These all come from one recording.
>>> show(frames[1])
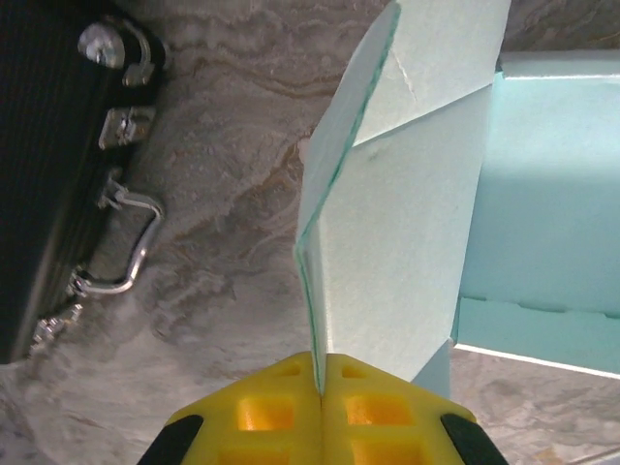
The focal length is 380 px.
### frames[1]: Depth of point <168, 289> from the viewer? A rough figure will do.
32 centimetres

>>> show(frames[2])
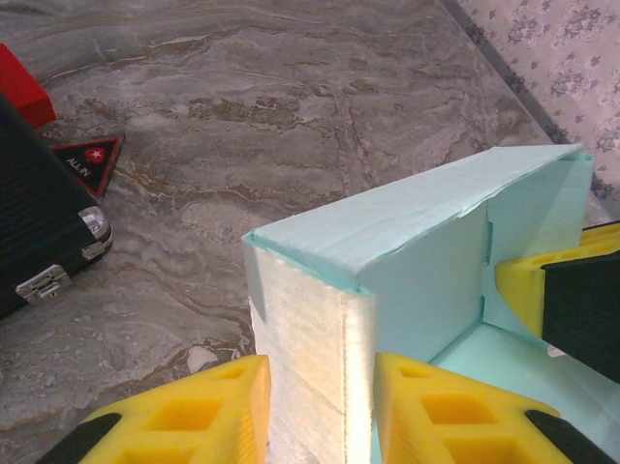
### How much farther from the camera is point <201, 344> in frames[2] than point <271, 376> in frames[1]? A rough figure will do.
22 centimetres

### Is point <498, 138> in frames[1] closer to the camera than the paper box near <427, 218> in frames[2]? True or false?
false

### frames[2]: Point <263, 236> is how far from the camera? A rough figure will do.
9 centimetres

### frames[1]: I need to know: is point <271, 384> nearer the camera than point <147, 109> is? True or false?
true

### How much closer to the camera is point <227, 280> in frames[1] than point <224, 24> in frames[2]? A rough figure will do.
14 centimetres

